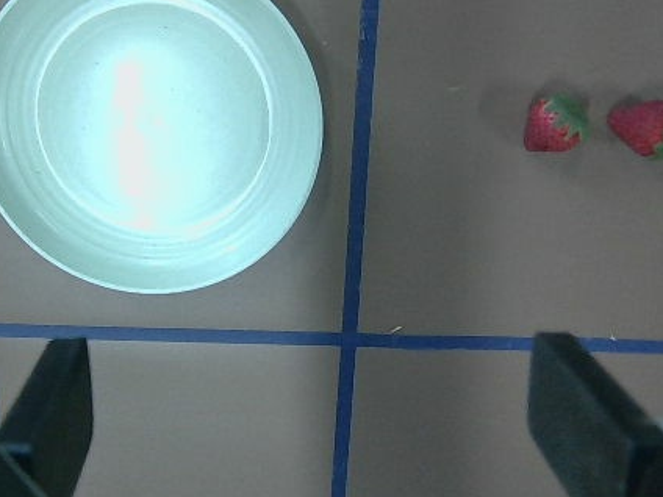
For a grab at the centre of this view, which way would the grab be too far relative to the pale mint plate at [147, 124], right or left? Right.
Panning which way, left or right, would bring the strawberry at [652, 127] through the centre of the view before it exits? Right.
